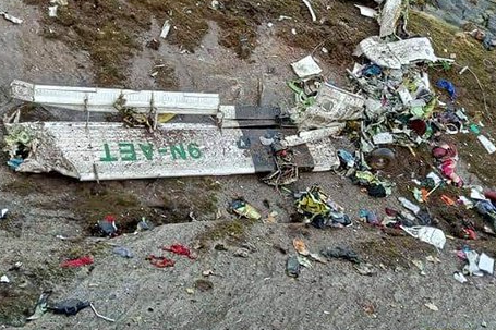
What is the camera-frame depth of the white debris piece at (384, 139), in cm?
1066.4
